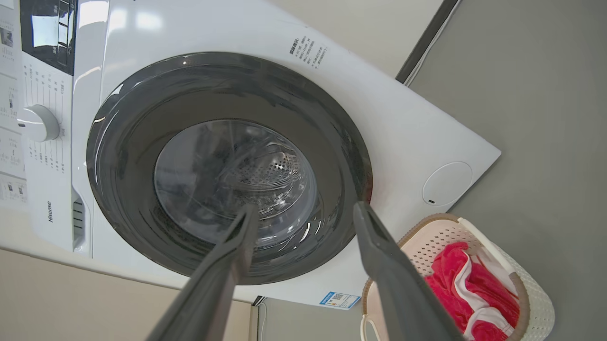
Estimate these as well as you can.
> Depth of the basket @ [536, 294] from the viewer? Roughly is fine.
296 millimetres
> Which is farther out, pixel [245, 112] or pixel [501, 34]?
pixel [501, 34]
> Camera-to-pixel [127, 249] range? Roughly is fine.
544 millimetres
> Please compare pixel [467, 288] and pixel [517, 200] and say which is nearer to the camera.
pixel [467, 288]
> Tell me the distance from the camera to pixel [513, 128]. Roughly is fine.
542 millimetres
> Give an estimate of the distance between pixel [245, 112] and the basket @ [536, 294]. Roughly is fine.
487 millimetres
> Tell me the distance from the viewpoint to pixel [492, 314]. Roughly is fine.
357 millimetres
